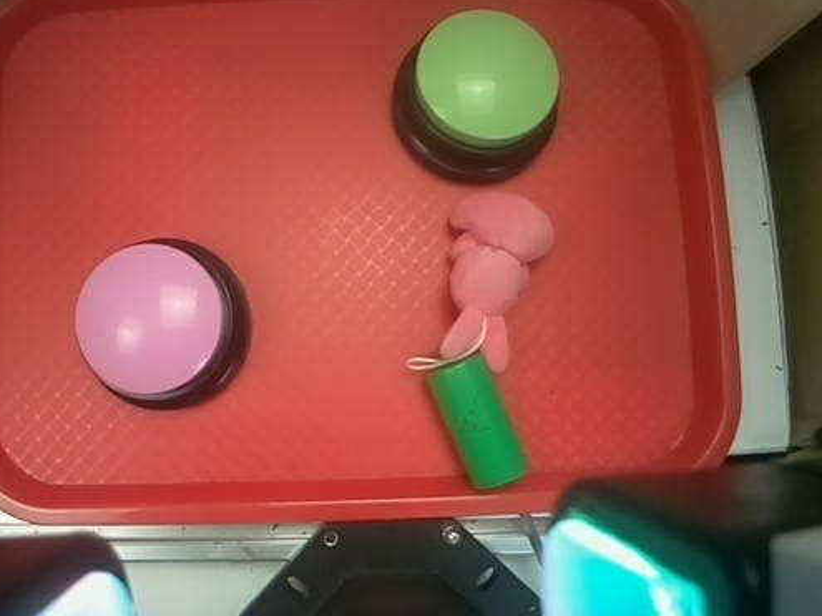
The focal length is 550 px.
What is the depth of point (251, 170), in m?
0.288
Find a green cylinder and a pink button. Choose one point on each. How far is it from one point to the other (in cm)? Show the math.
Green cylinder: at (480, 422), depth ≈ 25.7 cm
Pink button: at (158, 317), depth ≈ 25.2 cm
Gap across the image ≈ 15.8 cm
Depth gap = 25.7 − 25.2 = 0.5 cm
Distance = √(gap across the image² + depth gap²) = √(15.8² + 0.5²) = 15.8 cm
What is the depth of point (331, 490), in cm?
27.5
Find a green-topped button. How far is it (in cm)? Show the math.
Location: (487, 82)
Edge pixels: (414, 80), (558, 80)
Apparent size = 558 − 414 = 144 px
Actual size ≈ 7.1 cm
Depth = focal length × actual size / apparent size = 550 × 7.1 / 144 = 27.1 cm
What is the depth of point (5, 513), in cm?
27.1
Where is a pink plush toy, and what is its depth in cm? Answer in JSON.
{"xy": [489, 264], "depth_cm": 25.4}
